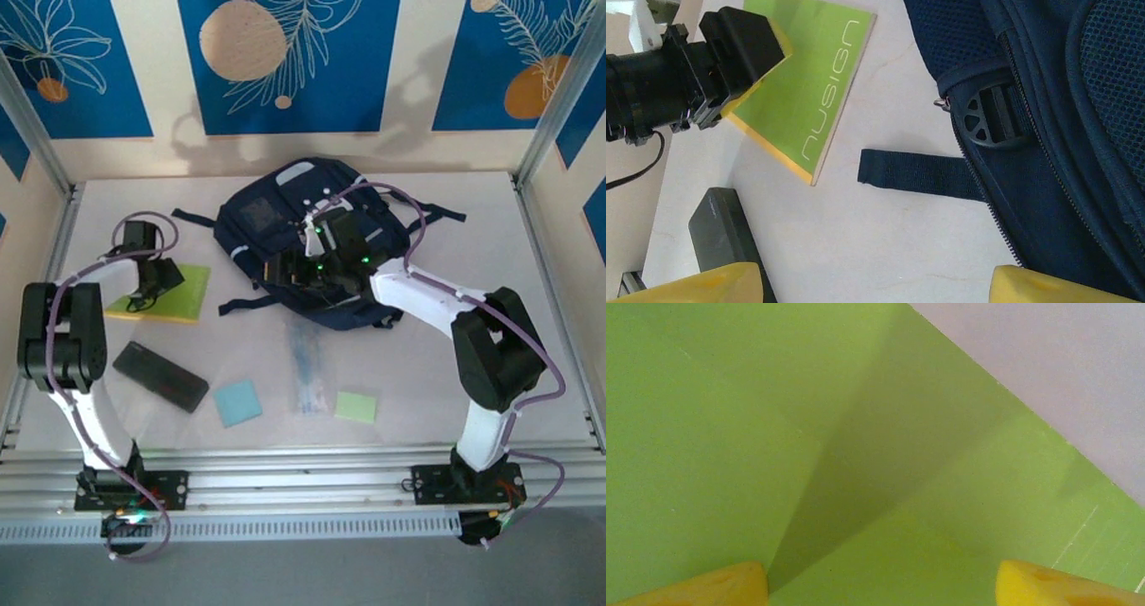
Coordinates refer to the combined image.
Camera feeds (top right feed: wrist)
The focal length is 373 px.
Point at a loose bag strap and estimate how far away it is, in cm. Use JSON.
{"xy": [920, 175], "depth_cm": 23.9}
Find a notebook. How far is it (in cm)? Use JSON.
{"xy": [807, 83], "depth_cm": 33.7}
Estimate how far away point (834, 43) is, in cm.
31.9
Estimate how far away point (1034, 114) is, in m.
0.153
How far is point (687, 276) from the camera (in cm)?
46.0
